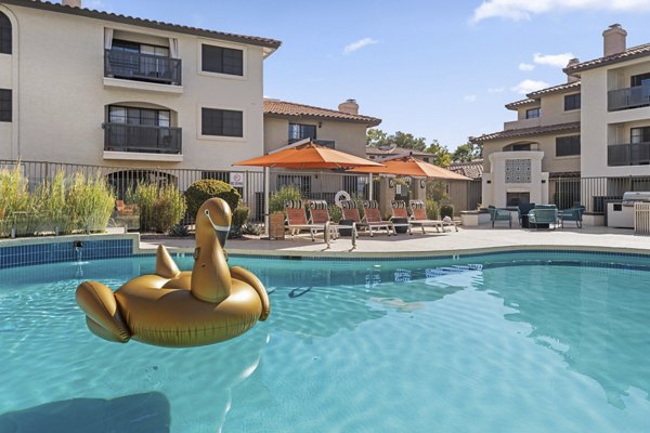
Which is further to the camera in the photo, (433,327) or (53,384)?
(433,327)

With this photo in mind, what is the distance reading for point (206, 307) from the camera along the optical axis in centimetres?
355

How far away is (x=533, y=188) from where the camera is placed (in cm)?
2389

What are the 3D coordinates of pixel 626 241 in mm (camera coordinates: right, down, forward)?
(7847, 662, 12305)

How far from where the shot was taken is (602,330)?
5656mm

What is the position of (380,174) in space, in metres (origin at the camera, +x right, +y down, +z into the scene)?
(1.99, -1.49, 16.88)

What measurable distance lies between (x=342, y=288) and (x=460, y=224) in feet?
43.8

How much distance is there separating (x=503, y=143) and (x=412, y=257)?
2343 cm

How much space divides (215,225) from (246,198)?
15.1 meters

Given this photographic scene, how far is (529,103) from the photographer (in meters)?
31.3

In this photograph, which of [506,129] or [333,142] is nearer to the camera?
[333,142]

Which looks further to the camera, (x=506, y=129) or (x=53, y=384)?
(x=506, y=129)

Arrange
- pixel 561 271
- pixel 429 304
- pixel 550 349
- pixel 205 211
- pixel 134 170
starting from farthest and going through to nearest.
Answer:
pixel 134 170 > pixel 561 271 > pixel 429 304 > pixel 550 349 > pixel 205 211

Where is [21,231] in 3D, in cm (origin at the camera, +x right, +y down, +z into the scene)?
(-642, 31, 1000)

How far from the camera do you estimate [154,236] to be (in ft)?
42.7

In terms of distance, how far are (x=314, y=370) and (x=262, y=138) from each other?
18.9 m

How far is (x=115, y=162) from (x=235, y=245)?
10804 mm

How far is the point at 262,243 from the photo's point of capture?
38.9ft

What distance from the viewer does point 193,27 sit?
800 inches

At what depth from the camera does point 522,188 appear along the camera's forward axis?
24078mm

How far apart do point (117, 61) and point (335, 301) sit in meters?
16.6

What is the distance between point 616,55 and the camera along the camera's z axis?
877 inches

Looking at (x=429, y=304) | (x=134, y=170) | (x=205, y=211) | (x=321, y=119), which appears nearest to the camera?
(x=205, y=211)
